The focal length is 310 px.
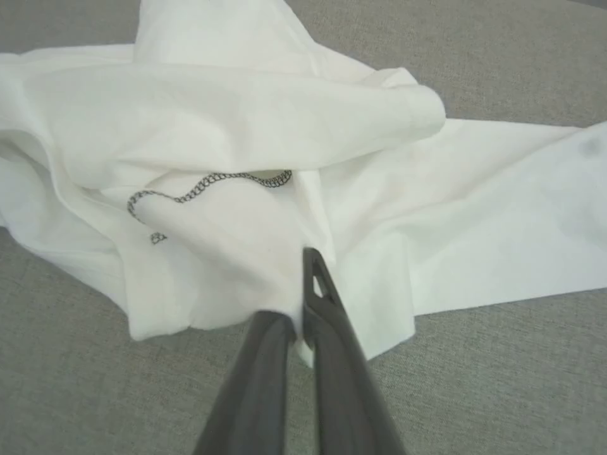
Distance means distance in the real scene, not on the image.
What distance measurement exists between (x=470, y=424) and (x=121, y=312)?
7.06 inches

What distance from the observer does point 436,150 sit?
0.599 ft

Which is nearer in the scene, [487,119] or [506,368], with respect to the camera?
[506,368]

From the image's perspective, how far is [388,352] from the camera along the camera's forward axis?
6.06 inches

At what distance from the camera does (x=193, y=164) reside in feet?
0.419

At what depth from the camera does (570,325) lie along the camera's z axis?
0.161 meters

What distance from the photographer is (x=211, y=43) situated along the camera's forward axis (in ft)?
0.504

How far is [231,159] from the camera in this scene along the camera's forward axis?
132mm

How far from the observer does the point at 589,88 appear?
215mm

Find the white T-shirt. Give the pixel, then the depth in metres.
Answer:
(238, 114), 0.131 metres

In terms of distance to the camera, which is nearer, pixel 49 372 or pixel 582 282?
pixel 49 372

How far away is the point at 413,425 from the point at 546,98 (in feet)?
0.717

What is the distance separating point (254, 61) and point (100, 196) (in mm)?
101

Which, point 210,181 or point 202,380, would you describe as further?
point 202,380

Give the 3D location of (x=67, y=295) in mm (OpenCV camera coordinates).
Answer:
(-126, 36, 158)

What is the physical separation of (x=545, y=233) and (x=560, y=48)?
0.513ft

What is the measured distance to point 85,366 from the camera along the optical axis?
14.7 centimetres

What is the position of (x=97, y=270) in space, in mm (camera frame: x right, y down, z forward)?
(-95, 20, 139)
